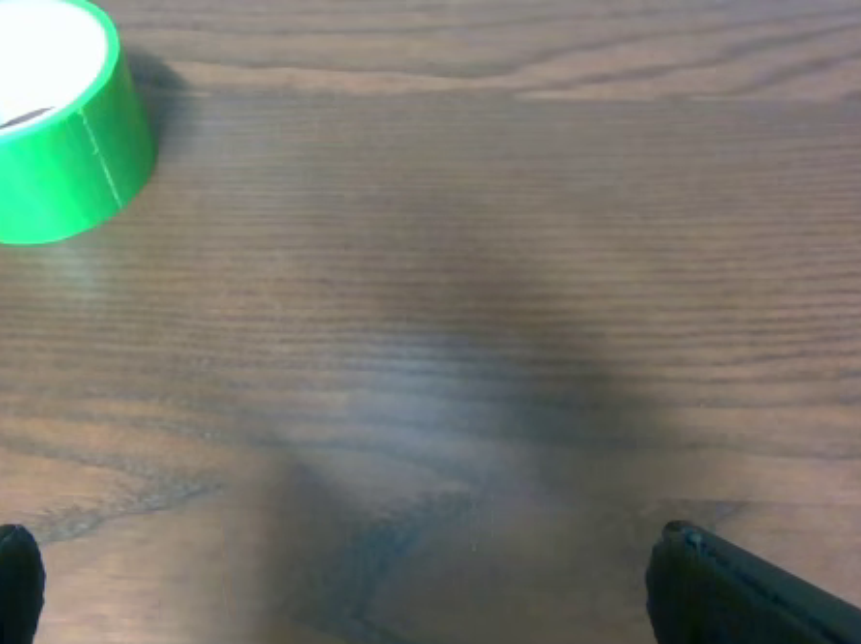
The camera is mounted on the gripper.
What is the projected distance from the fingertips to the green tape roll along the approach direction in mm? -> 213 mm
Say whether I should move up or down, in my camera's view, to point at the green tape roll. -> up
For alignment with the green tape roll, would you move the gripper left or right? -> left
